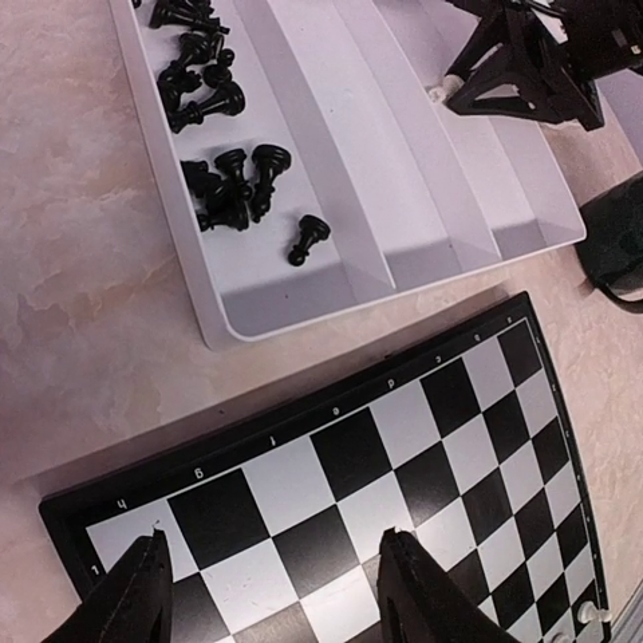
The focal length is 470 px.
**Question:** For the gripper to line up with the dark green mug, what vertical move in the gripper's frame is needed? Report lengths in cm. Round it.
**Answer:** Measured in the wrist cam image, the dark green mug's vertical distance from the end effector's aim line is 2 cm up.

**Question:** gripper pushed 10 cm where it points... still short of the black square @ (217, 515)?
**Answer:** no

**Question:** What's the planar correction from the current tool axis to the white tray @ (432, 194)? Report lengths in cm. Round it.
**Answer:** The planar move that aligns the end effector with the white tray is 10 cm right and 4 cm up.

**Question:** Work out how far the dark green mug is from the camera's viewpoint. Report lengths in cm. Round it.
**Answer:** The image puts the dark green mug at a depth of 26 cm.

